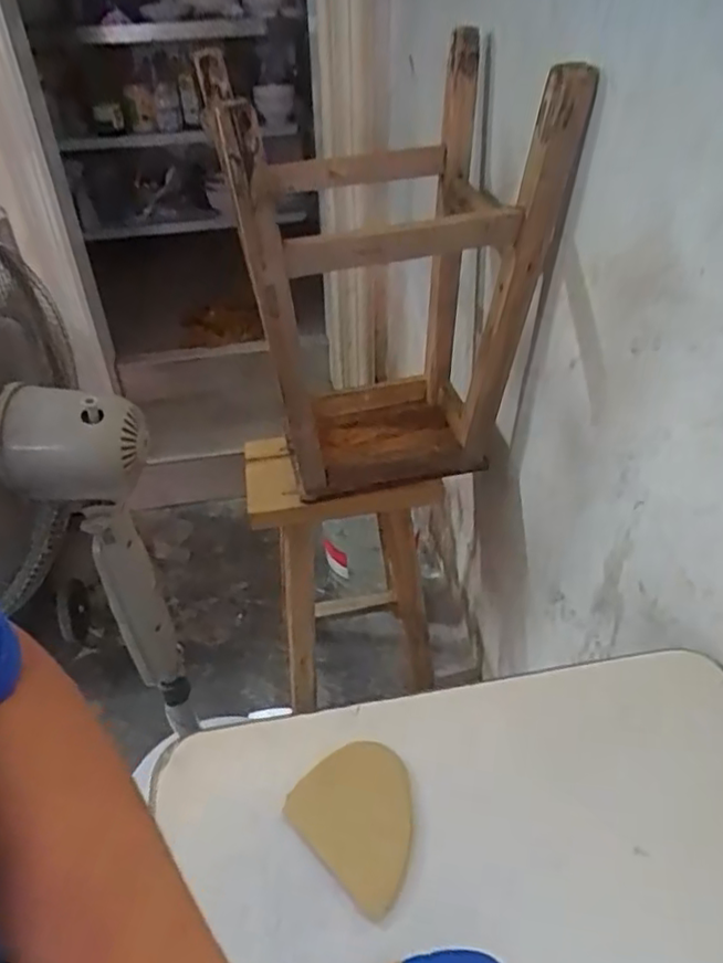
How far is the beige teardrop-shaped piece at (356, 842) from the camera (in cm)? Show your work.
Opposite edges: (295, 784), (393, 905)
True span ≈ 12.2 cm
Span in pixels = √((393 − 295)² + (905 − 784)²) = 156 px
Focal length ≈ 700 px
Depth = focal length × true span ÷ span in pixels = 700 × 12.2 ÷ 156 = 54.7 cm
